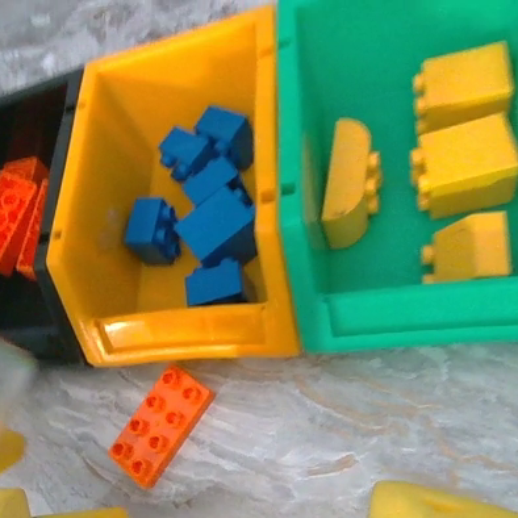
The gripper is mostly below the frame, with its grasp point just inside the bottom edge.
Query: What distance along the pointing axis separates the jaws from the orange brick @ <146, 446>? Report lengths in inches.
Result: roughly 6.1 in
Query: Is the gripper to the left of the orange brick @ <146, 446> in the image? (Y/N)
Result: N
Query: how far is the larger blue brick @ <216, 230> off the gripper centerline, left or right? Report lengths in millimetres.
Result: right: 12 mm
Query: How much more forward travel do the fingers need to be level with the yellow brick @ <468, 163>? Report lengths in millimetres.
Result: roughly 179 mm
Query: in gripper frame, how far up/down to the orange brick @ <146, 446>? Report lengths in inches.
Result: down: 4.4 in
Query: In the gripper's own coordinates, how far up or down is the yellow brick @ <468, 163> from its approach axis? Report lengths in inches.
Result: up: 1.4 in
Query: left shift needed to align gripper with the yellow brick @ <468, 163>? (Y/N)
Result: N
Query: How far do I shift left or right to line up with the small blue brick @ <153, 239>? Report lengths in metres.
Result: left: 0.024 m
